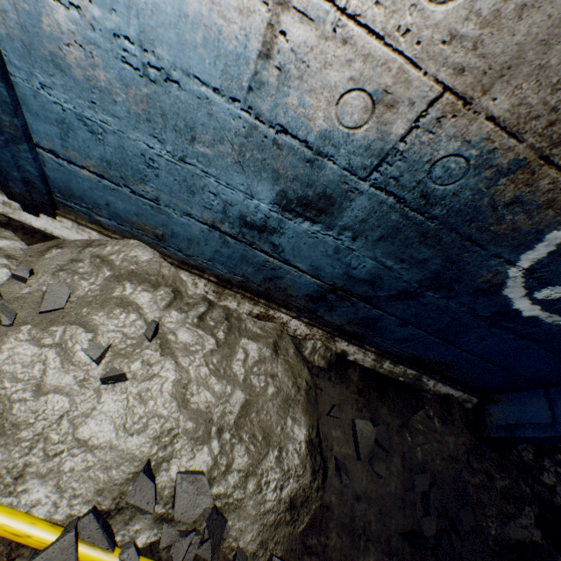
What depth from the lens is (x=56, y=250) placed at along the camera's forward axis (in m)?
1.62

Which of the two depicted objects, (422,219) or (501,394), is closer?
(422,219)

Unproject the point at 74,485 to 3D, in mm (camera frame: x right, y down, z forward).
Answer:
(-895, 891, 1222)

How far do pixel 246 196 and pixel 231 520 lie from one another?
1.55 meters

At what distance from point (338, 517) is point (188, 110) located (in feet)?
7.13

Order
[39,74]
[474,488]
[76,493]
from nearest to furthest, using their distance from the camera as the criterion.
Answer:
[39,74], [76,493], [474,488]

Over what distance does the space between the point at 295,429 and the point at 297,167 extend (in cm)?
143

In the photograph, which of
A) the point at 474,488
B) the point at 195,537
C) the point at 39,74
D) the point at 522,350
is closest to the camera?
the point at 39,74

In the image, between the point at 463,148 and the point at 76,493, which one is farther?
the point at 76,493

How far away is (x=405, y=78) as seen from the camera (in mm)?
754

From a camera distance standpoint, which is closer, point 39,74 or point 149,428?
point 39,74

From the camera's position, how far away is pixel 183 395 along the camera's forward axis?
4.86 ft

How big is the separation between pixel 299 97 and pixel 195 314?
4.37 feet

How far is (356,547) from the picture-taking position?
62.9 inches

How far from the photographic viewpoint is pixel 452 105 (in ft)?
2.55

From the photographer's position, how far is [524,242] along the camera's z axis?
1.07 m

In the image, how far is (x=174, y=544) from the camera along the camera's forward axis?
1.27 m

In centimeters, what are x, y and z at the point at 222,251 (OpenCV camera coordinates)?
(-33, -16, 156)

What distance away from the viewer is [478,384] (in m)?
2.15

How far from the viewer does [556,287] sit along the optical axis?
3.95ft

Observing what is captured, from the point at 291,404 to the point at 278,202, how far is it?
3.96 ft

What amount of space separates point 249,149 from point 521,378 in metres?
2.28

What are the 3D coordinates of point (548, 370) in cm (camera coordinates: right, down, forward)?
(167, 56, 175)
